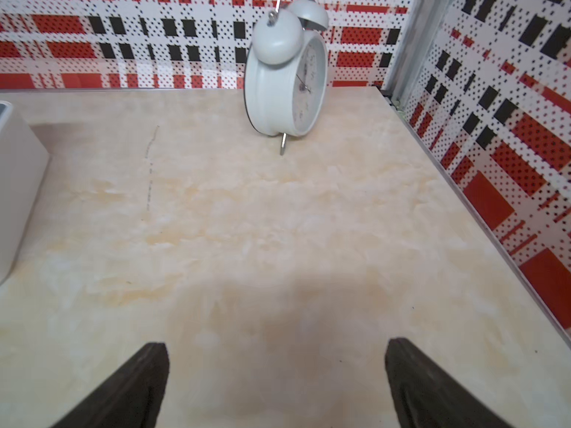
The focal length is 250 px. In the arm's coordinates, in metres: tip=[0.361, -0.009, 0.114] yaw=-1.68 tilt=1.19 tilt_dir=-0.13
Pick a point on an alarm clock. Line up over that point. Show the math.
Alarm clock: pixel (287, 57)
Where the gripper would land: (268, 403)
Error right in the picture ≈ 0.011 m
Error up in the picture ≈ 0.235 m
Picture right, in the arm's axes = (cos(yaw), sin(yaw)) = (cos(-1.68), sin(-1.68)) = (-0.109, -0.994)
Picture up, in the arm's axes = (-sin(yaw), cos(yaw)) = (0.994, -0.109)
Move = error right · picture right + error up · picture up = 0.011 · (-0.109, -0.994) + 0.235 · (0.994, -0.109) = (0.232, -0.037) m
New position = tip + move = (0.361, -0.009) + (0.232, -0.037) = (0.593, -0.046) m
Length of the move = √(0.232² + (-0.037)²) = 0.235 m
Already lined up (within 0.02 m)? 0.235 ≥ 0.02, so no
